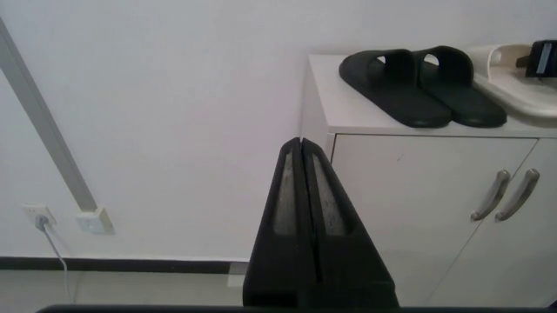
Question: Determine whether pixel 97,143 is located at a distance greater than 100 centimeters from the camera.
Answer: no

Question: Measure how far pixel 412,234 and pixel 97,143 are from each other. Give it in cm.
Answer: roughly 55 centimeters

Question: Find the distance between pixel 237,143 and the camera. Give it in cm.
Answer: roughly 53 centimeters

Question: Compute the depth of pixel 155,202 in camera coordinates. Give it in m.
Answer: roughly 0.62 meters

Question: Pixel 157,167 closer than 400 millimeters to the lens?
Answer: no

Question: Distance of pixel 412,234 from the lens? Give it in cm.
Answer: roughly 35 centimeters

